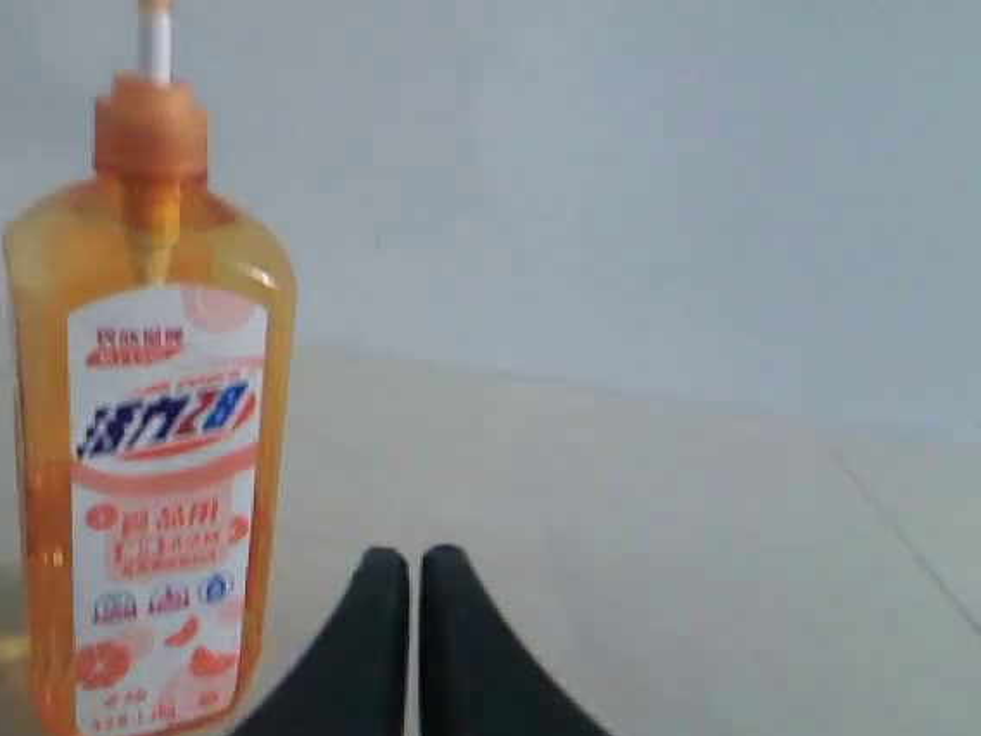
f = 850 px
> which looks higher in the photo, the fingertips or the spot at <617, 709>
the fingertips
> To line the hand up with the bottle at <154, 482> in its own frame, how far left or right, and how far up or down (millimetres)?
92 to the left, 64 down
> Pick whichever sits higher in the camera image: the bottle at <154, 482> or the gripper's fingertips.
the bottle at <154, 482>
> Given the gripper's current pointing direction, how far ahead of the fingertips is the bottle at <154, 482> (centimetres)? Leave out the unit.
16
